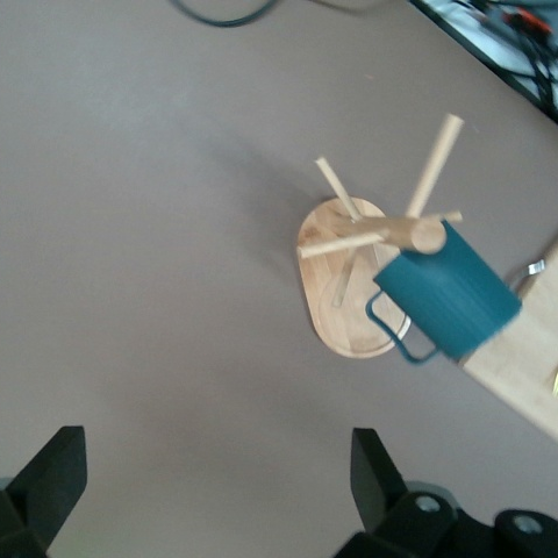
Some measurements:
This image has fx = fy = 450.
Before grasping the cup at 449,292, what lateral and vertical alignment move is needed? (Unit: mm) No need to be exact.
168mm right / 39mm up

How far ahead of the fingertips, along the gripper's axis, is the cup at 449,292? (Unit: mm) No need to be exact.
About 190mm

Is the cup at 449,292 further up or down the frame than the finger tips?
Up

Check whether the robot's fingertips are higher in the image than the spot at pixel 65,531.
Yes

